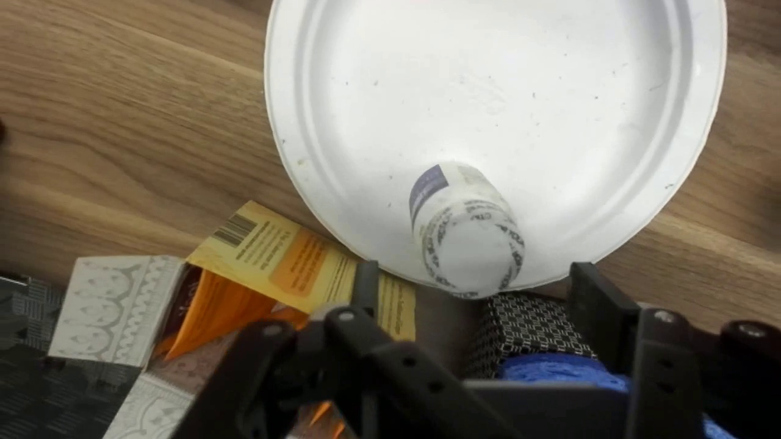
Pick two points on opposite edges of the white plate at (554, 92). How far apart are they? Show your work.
Real size: about 21.1 cm
Edge pixels: (277, 144), (703, 144)
Apparent size = 703 - 277 = 426 px
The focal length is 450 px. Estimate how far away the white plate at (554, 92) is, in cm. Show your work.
Distance from the camera = focal length * real size / apparent size = 450 * 21.1 / 426 = 22.3 cm
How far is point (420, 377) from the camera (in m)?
0.09
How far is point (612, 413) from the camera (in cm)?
8.8
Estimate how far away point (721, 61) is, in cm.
20.6
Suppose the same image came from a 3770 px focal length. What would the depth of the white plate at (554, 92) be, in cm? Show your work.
Distance from the camera = focal length * real size / apparent size = 3770 * 21.1 / 426 = 186.7 cm
